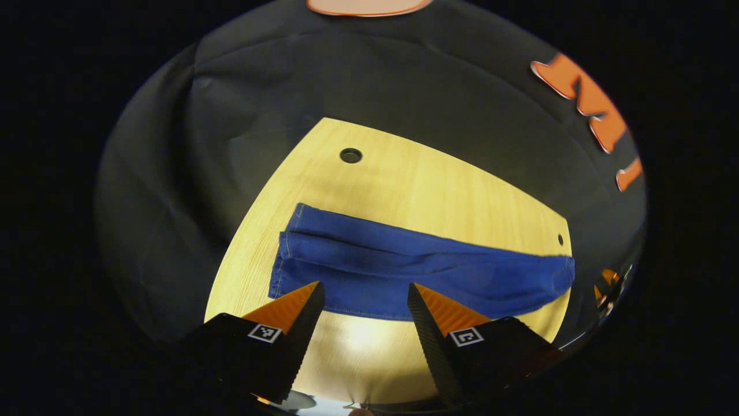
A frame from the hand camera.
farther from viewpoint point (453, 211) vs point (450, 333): Point (453, 211).
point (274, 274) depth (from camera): 29.0 centimetres.
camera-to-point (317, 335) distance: 25.0 centimetres.
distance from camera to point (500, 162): 43.2 centimetres.
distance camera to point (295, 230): 34.7 centimetres.
